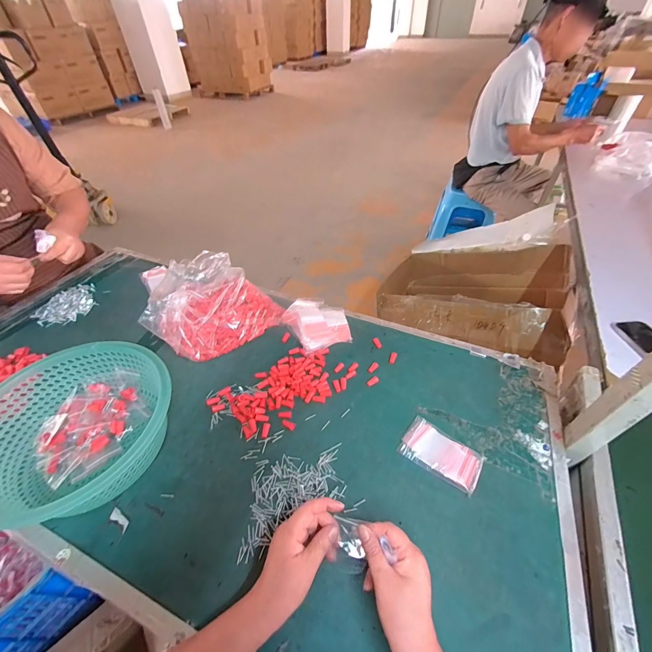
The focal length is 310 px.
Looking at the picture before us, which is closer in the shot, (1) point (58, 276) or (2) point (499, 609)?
(2) point (499, 609)

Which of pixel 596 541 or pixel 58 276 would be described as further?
pixel 58 276

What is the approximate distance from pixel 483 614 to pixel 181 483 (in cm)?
43.4

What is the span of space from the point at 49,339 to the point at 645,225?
197.8cm

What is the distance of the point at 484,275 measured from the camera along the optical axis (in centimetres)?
139.0

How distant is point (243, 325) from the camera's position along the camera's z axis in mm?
669

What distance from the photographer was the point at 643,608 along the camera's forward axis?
0.361 m

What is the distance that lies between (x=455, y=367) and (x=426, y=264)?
950mm

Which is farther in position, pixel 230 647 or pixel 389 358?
pixel 389 358

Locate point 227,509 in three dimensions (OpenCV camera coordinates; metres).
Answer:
(-0.142, 0.265, 0.450)

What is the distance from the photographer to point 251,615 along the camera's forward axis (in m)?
0.319

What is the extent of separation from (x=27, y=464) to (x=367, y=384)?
0.571 m

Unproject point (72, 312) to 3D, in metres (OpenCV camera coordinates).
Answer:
(-0.624, -0.034, 0.764)

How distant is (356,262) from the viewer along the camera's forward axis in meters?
2.257

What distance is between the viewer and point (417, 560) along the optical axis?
335 millimetres

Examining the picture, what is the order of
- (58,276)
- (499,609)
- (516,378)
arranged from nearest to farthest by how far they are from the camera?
1. (499,609)
2. (516,378)
3. (58,276)

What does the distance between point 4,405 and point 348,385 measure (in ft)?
1.830

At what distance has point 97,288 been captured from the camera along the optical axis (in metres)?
0.839

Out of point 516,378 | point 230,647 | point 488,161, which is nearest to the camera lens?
point 230,647

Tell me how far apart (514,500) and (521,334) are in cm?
69.8

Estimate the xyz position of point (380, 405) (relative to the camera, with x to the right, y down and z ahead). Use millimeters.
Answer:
(98, 145, 566)

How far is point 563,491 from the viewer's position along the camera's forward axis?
1.515 ft

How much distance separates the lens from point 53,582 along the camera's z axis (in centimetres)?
78.5
